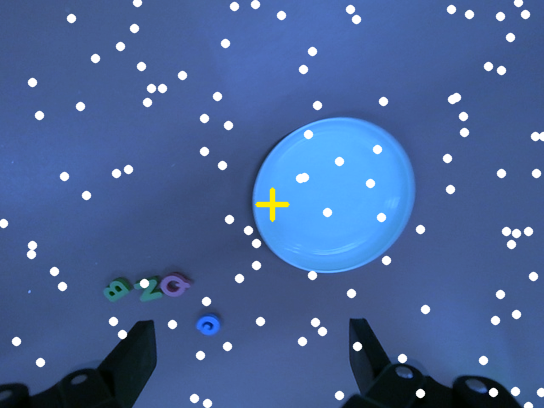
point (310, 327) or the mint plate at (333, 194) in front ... mint plate at (333, 194)
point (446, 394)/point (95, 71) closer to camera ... point (446, 394)
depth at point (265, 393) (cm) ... 52.5
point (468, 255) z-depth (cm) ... 47.1
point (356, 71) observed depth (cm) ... 38.1
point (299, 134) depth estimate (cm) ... 38.3
